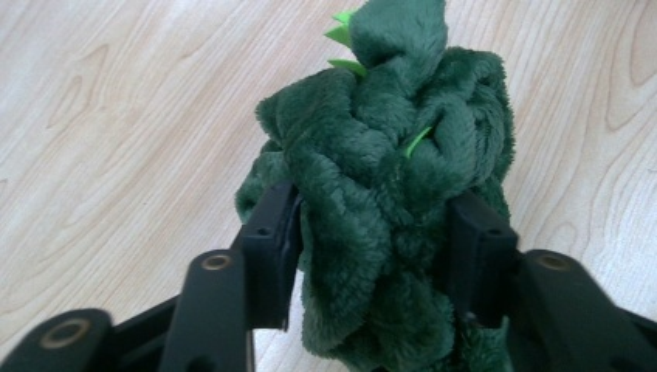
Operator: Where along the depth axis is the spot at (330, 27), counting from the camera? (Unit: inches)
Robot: It's about 7.5 in away.
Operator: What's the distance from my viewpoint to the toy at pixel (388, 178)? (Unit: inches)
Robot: I'd estimate 3.3 in.
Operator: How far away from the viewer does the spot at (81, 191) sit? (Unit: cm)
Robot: I'd say 18.7 cm.
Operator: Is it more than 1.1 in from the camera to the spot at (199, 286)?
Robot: Yes.
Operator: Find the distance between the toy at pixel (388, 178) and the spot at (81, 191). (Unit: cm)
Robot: ~18.5 cm
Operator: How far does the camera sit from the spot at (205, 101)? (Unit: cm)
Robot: Looks like 19.0 cm.
